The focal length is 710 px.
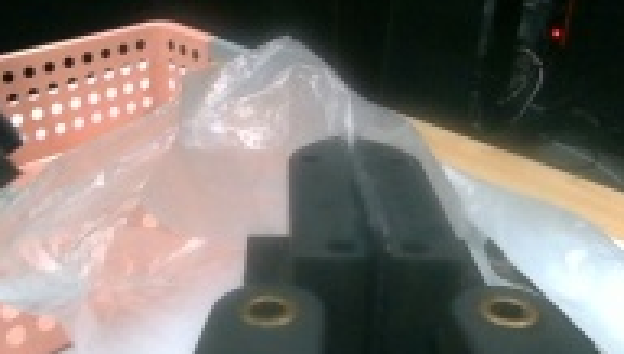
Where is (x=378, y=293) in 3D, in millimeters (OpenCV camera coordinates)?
(8, 14, 83)

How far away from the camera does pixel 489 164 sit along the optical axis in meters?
0.558

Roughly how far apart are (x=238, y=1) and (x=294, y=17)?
131mm

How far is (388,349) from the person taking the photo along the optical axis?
8.2 centimetres

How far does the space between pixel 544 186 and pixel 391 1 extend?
3.929 ft

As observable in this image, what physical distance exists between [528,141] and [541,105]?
0.136m

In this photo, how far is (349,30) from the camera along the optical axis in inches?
66.29

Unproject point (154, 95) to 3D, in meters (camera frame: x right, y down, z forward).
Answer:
(-0.126, -0.065, 0.561)

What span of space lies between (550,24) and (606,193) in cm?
158.3

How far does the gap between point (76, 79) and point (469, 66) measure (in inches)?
51.97

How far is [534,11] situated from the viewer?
194.0cm

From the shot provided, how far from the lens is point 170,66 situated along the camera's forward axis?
543 millimetres

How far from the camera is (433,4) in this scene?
5.400 ft

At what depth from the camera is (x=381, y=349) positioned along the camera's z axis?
0.083 meters

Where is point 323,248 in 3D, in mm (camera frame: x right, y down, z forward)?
(1, 8, 82)

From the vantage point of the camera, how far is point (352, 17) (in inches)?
65.74

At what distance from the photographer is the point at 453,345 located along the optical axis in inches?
2.88
